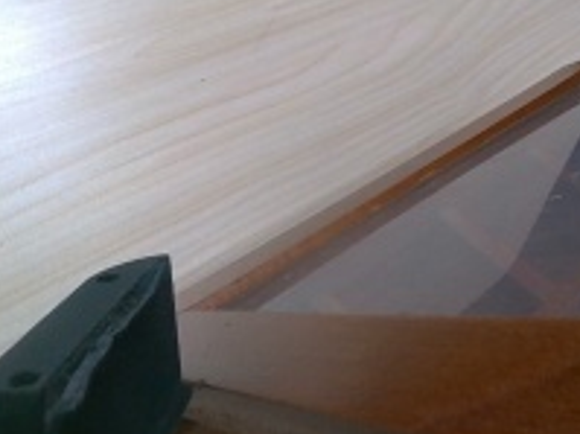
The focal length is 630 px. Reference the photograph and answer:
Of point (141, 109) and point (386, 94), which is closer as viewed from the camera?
point (141, 109)

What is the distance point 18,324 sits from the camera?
0.748 ft

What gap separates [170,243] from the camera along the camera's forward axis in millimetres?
263

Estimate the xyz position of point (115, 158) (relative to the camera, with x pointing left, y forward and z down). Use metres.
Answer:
(0.076, 0.290, -0.025)

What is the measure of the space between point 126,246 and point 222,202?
0.05 m

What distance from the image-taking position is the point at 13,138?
0.947 ft

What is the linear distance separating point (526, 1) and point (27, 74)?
1.182ft

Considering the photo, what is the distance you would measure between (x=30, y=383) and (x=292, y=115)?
276 mm

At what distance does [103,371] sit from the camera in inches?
2.91

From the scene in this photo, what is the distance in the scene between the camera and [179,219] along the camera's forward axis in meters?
0.27

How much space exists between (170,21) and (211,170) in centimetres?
12.0

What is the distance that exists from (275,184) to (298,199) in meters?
0.01

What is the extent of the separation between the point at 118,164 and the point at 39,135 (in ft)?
0.12

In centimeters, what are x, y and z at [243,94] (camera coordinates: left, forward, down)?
(2.3, 33.7, -6.3)

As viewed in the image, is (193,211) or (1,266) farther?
(193,211)

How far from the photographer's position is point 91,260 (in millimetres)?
251

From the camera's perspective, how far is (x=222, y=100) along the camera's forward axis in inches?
13.06

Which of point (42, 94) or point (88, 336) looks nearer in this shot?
point (88, 336)

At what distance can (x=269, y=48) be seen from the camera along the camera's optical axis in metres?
0.37

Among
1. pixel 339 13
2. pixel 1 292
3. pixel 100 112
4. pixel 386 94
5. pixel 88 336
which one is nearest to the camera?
pixel 88 336

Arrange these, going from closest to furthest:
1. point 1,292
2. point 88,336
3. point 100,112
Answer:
point 88,336
point 1,292
point 100,112

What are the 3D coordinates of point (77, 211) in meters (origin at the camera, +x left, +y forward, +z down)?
(0.085, 0.267, -0.002)

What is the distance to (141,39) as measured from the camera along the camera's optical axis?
35.4cm
